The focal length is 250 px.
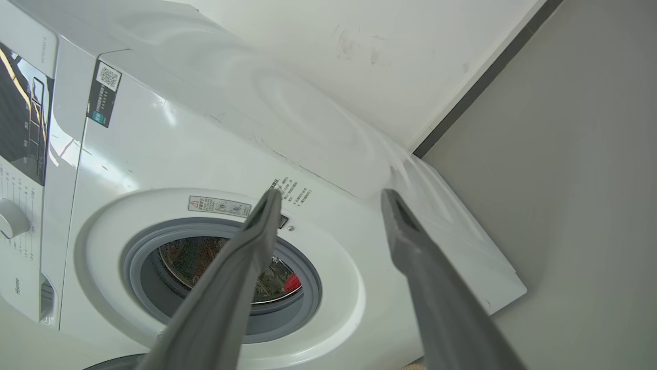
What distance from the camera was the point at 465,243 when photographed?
1.442 feet

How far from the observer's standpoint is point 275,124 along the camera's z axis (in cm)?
35.3

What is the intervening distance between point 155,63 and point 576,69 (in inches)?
33.79

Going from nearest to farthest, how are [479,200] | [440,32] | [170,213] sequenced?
[170,213] < [479,200] < [440,32]

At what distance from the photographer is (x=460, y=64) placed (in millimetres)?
792

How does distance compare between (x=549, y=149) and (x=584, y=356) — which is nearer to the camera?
(x=584, y=356)

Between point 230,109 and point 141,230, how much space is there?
0.230 meters

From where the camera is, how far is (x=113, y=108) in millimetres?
256

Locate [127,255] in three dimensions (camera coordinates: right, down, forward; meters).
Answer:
(-0.315, 0.115, 0.390)

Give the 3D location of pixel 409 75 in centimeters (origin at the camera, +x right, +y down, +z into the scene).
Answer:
(26.4, -34.4, 81.2)

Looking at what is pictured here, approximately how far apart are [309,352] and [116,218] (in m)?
0.458

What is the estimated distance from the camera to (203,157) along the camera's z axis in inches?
11.24

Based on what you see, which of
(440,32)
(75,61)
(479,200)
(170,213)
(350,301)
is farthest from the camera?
(440,32)

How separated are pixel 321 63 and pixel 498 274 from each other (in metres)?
0.714

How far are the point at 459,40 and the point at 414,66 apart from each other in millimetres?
144

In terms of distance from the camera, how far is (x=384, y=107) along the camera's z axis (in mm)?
867

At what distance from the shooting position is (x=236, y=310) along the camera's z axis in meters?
0.067

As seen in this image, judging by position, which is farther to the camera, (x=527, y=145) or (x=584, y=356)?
(x=527, y=145)

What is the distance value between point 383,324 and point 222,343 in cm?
49.6

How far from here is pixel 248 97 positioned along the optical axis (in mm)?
365

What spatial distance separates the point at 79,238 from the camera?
354 millimetres

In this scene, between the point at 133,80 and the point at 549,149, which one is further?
the point at 549,149

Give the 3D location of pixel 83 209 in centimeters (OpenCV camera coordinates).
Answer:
(-32.1, 3.5, 32.2)
